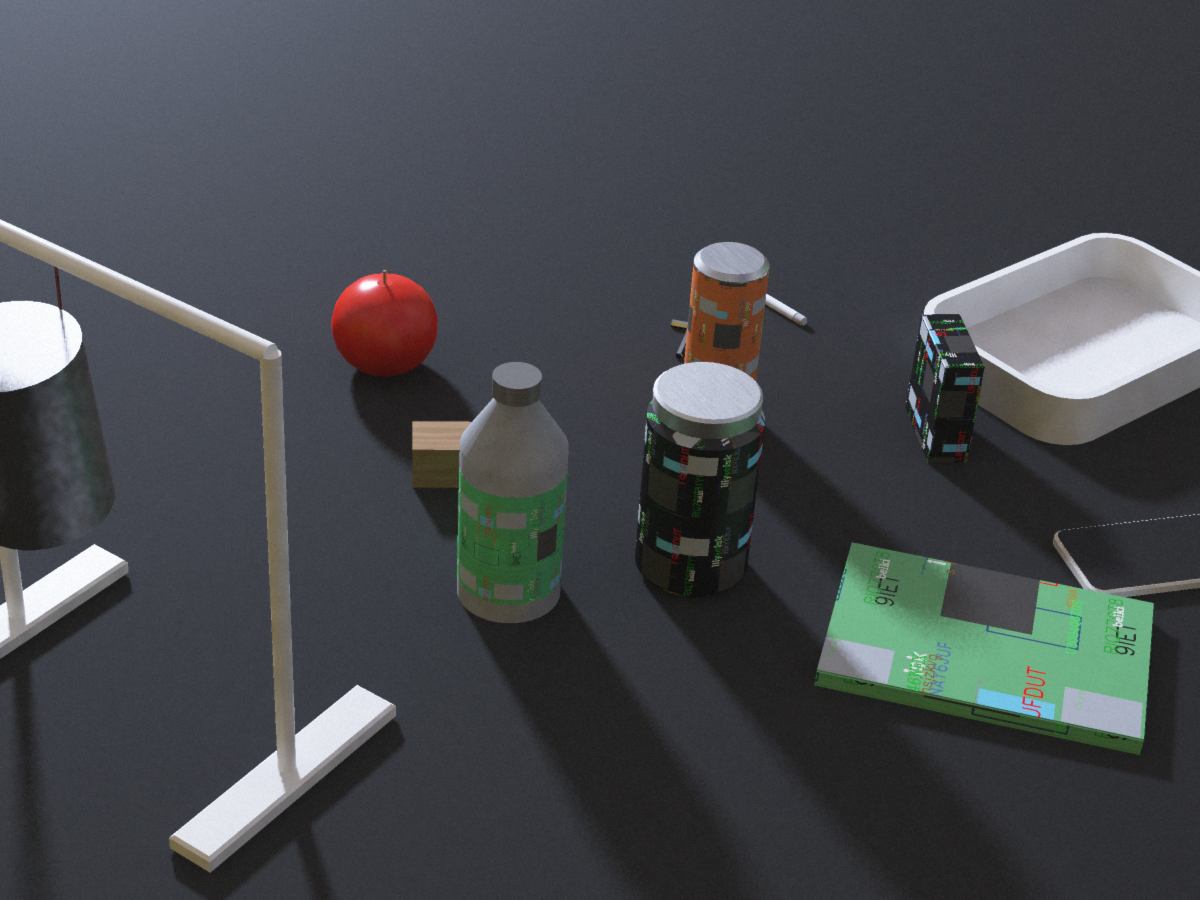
please estimate depth for the hex key @ 682,343
Round it.
Answer:
1.6 m
please estimate depth for the can @ 727,306
Round it.
Answer:
1.5 m
please estimate depth for the tray @ 1082,336
Round it.
Answer:
1.7 m
please estimate depth for the box @ 944,388
Round it.
Answer:
1.5 m
please estimate depth for the spot at pixel 762,709
Round it.
Answer:
1.3 m
please estimate depth for the spot at pixel 283,585
Round it.
Answer:
1.1 m
Compute the depth of the spot at pixel 506,495 in camera coordinates. Round it.
Answer:
1.3 m
